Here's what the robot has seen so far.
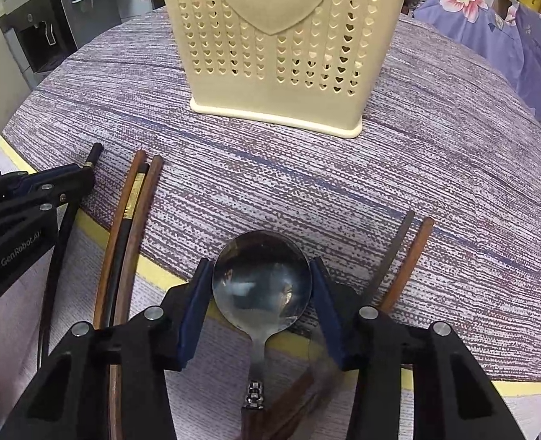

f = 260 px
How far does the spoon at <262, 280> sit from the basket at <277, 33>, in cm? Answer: 12.5
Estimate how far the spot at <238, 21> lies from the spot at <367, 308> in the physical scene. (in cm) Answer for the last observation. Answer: 14.9
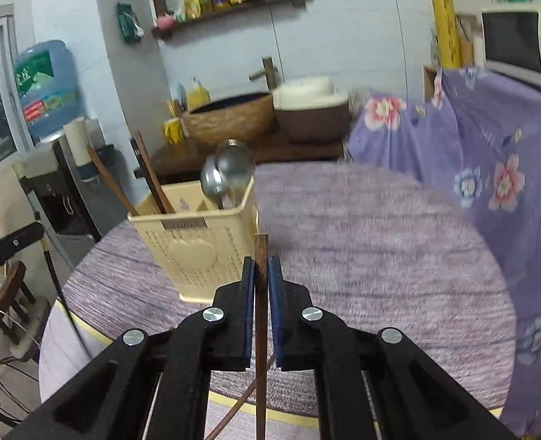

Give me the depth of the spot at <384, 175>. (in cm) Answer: 51.9
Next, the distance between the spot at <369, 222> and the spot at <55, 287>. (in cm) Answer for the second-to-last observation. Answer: 19.9
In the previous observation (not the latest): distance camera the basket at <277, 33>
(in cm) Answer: 11.2
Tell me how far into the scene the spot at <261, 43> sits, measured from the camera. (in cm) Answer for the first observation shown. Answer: 12.1
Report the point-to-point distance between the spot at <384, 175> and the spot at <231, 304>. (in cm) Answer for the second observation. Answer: 52.3
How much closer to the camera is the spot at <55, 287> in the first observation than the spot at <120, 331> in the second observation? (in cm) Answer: 19.7
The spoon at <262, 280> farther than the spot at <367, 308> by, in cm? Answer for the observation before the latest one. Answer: 2.3
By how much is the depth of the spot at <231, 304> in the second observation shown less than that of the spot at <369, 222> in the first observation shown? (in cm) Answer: 5.9
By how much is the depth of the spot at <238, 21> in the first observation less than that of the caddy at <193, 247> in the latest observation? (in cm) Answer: 16.6
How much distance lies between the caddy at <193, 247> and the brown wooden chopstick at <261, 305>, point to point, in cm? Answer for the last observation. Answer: 17.7
